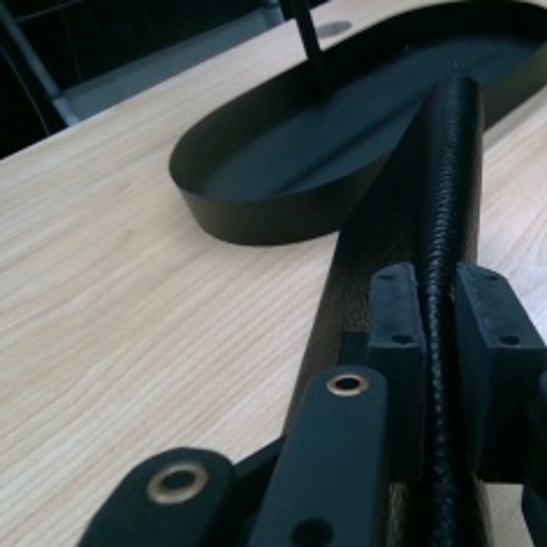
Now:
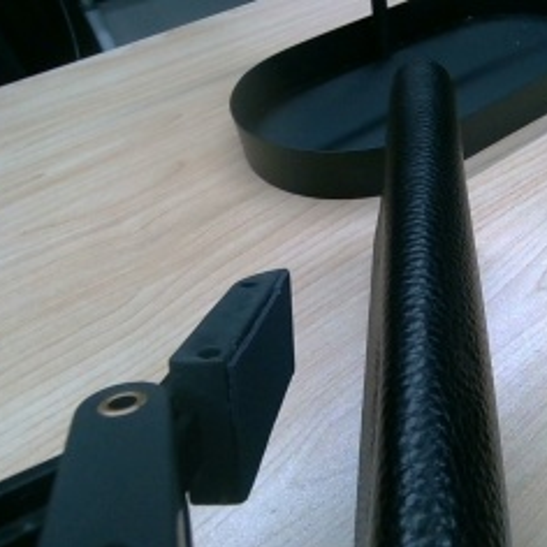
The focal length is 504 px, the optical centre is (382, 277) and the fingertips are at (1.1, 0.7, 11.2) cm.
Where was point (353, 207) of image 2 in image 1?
[303, 250]
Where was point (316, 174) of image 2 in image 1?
[265, 223]
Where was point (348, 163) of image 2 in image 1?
[297, 206]
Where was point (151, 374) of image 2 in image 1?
[101, 457]
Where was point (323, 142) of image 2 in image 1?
[271, 189]
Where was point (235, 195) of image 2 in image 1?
[184, 256]
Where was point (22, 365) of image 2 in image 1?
out of view
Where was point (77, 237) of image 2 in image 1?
[24, 323]
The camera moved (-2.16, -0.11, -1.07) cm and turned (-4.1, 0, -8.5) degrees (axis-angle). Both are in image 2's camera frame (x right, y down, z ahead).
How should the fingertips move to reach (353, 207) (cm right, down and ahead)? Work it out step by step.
In image 1: (303, 250)
Lens distortion: small
Without the rotation = (303, 250) rotated by (4.1, 0, 8.5) degrees = (310, 202)
Disparity in x = 310 − 353 = -43 px
Pixels from centre = 310 − 382 = -72 px
Depth = (focal length × move right − pixels from centre × move ahead) ÷ disparity = (504 × (-2.16) − (-72) × (-1.07)) ÷ (-43) = (-1088.64 − 77.04) ÷ (-43) = -1165.68 ÷ (-43) = 27.1 cm
Right of the camera = (x − centre x) × depth ÷ focal length = (353 − 382) × 27.1 ÷ 504 = -1.6 cm
Down from the camera = (y − centre y) × depth ÷ focal length = (207 − 277) × 27.1 ÷ 504 = -3.8 cm
Offset = (right, down, depth) − fingertips = (-1.6, -3.8, 27.1) − (1.1, 0.7, 11.2) = (-2.7, -4.5, 15.9) cm
Between the fingers? no
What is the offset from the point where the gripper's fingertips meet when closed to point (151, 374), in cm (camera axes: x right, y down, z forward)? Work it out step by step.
In image 1: (101, 457)
Lens distortion: small
Without the rotation = (101, 457) rotated by (4.1, 0, 8.5) degrees = (86, 375)
Disparity in x = 86 − 151 = -65 px
Pixels from centre = 86 − 382 = -296 px
Depth = (focal length × move right − pixels from centre × move ahead) ÷ disparity = (504 × (-2.16) − (-296) × (-1.07)) ÷ (-65) = (-1088.64 − 316.72) ÷ (-65) = -1405.36 ÷ (-65) = 21.6 cm
Right of the camera = (x − centre x) × depth ÷ focal length = (151 − 382) × 21.6 ÷ 504 = -9.9 cm
Down from the camera = (y − centre y) × depth ÷ focal length = (374 − 277) × 21.6 ÷ 504 = 4.2 cm
Offset = (right, down, depth) − fingertips = (-9.9, 4.2, 21.6) − (1.1, 0.7, 11.2) = (-11.0, 3.5, 10.4) cm
Between the fingers? no
